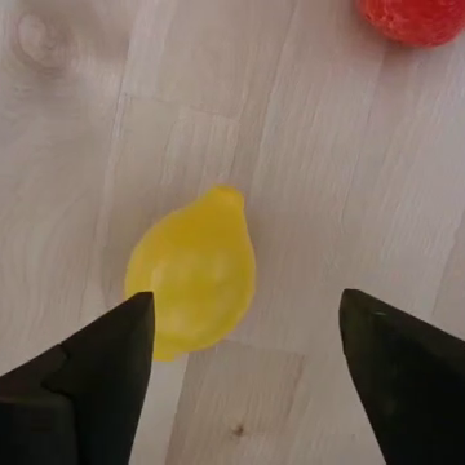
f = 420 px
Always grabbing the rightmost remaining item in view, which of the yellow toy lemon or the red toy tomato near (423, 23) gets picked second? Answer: The yellow toy lemon.
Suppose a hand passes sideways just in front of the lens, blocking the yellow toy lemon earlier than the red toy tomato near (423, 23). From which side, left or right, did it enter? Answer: Left.
